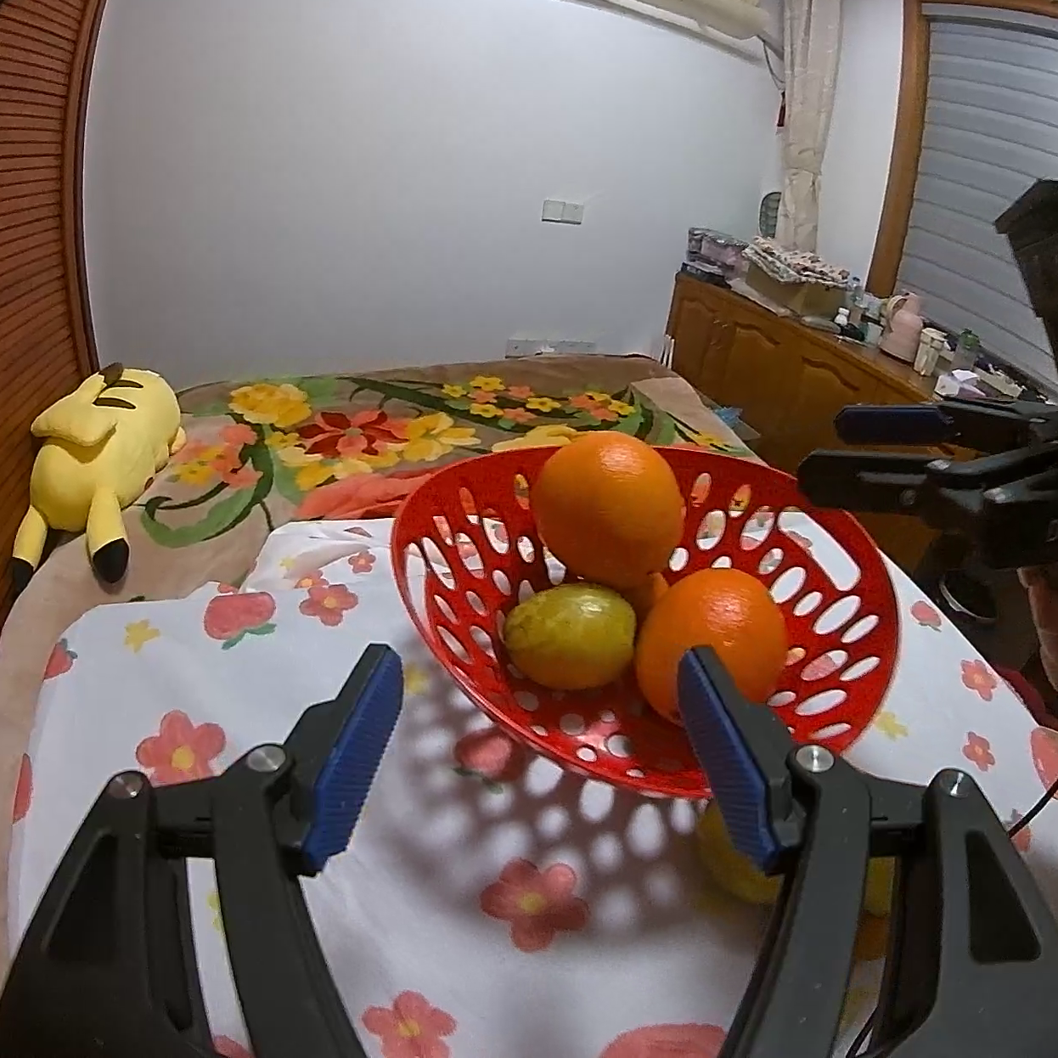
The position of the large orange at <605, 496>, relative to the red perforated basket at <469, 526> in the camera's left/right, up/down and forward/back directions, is 69 mm to the right, 15 mm up and 24 mm back.
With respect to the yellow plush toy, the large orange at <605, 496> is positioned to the right in the frame.
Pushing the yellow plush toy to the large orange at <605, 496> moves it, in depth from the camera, closer
